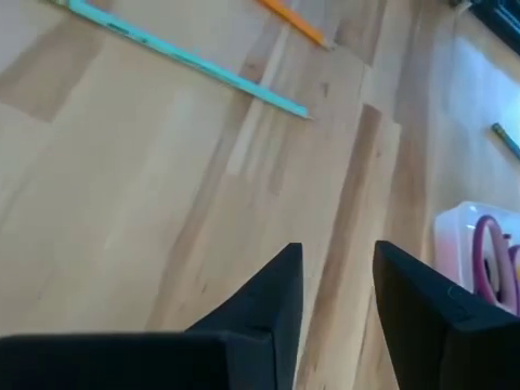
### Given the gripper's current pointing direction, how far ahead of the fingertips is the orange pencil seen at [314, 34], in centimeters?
21.8

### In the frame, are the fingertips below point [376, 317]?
nope

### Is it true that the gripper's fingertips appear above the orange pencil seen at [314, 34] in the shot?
nope

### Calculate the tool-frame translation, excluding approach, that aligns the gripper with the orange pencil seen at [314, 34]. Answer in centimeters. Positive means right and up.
-0.1, 7.9

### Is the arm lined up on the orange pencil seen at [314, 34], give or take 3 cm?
nope

